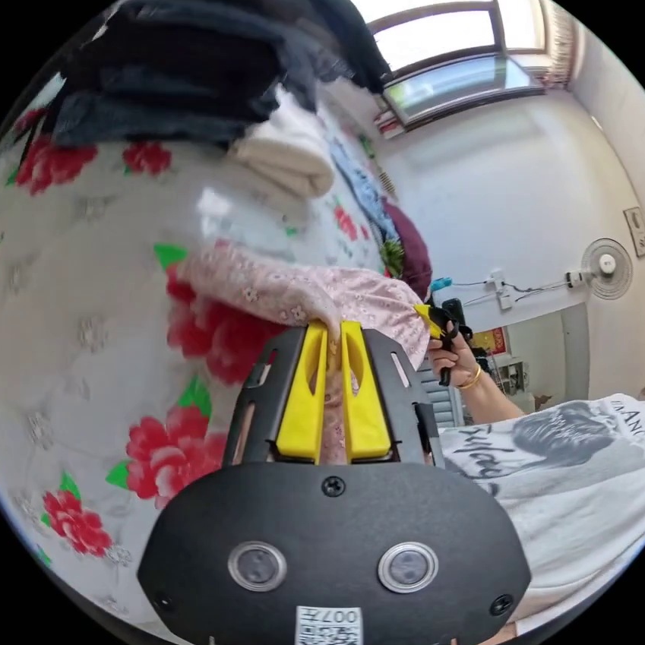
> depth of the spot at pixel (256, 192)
Approx. 0.42 metres.
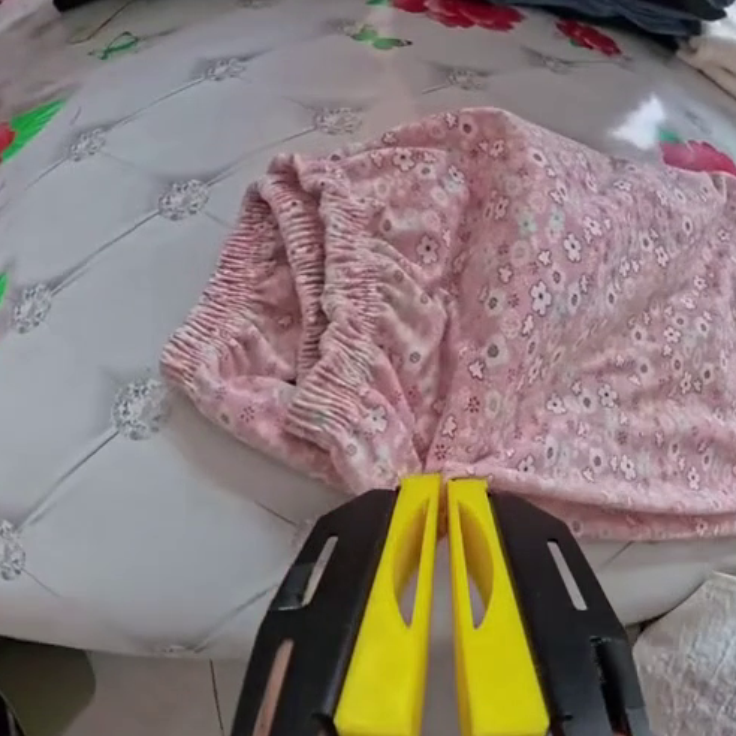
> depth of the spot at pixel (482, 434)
Approx. 0.23 metres.
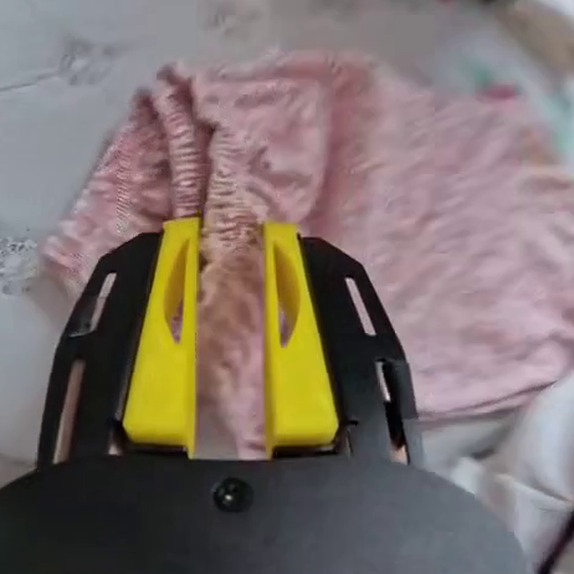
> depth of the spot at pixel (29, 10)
Approx. 0.17 metres.
